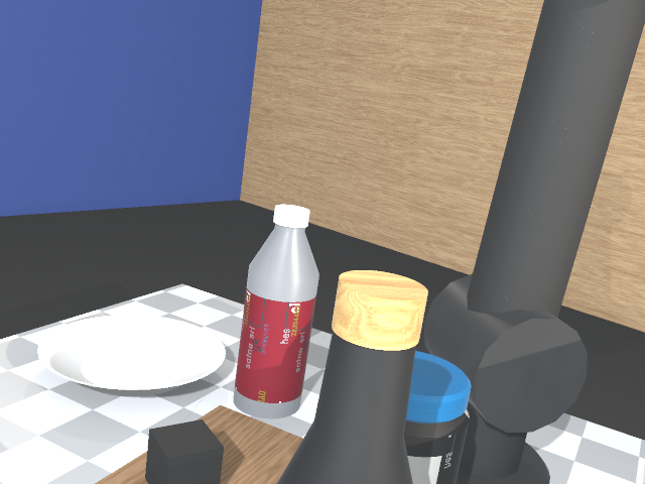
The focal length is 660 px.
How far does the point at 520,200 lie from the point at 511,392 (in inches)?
5.07

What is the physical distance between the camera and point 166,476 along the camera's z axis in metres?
0.438

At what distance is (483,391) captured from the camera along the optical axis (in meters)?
0.428

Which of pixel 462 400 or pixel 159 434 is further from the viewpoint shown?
pixel 159 434

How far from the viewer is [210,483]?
45.8cm

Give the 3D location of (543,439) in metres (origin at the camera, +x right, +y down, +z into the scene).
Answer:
(0.207, 0.184, 0.604)

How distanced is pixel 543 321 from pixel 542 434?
0.784 ft

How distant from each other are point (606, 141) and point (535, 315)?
0.122 meters

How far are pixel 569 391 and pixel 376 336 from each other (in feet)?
0.961

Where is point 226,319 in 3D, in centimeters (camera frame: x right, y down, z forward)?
(-11.4, 9.1, 78.7)

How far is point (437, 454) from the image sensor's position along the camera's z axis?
326mm

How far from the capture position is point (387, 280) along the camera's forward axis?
22.2cm

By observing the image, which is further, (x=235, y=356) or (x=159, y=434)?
(x=235, y=356)

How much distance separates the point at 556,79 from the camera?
0.408 metres

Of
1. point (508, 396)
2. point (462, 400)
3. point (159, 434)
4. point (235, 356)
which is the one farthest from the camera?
point (235, 356)

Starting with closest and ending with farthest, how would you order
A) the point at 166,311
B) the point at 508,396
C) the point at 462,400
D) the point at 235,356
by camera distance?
the point at 462,400
the point at 508,396
the point at 235,356
the point at 166,311

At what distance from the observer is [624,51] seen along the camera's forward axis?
1.315 ft

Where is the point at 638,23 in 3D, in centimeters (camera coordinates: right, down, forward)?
(19.7, -13.6, 40.0)

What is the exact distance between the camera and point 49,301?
2.625 metres

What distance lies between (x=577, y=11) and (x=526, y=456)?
325 mm

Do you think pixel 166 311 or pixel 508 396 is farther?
pixel 166 311

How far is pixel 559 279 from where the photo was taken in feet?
1.433

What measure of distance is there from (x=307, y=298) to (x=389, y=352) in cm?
35.4
